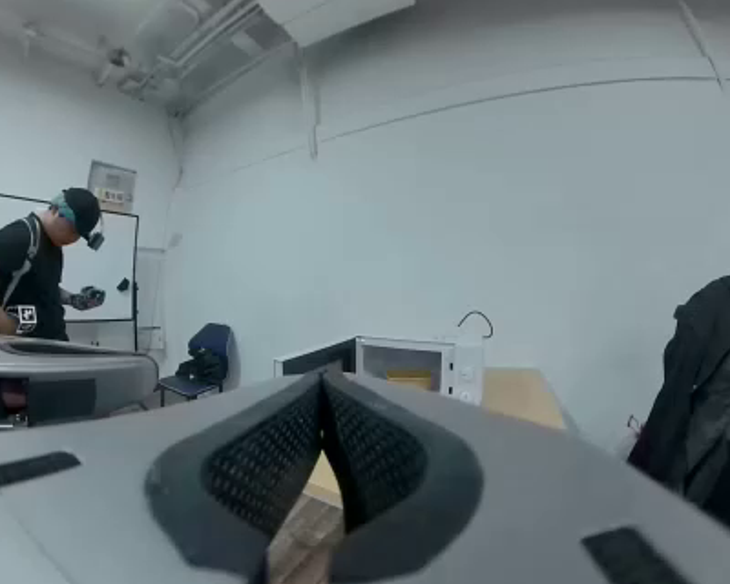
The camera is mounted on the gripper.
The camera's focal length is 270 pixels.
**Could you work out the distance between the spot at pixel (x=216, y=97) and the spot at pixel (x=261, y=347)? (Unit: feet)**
7.5

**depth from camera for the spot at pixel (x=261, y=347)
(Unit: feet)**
6.1

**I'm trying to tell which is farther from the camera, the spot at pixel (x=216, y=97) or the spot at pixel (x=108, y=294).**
spot at pixel (x=216, y=97)

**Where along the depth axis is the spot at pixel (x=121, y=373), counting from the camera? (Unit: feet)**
0.4

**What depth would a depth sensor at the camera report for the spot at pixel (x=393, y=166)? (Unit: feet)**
4.7

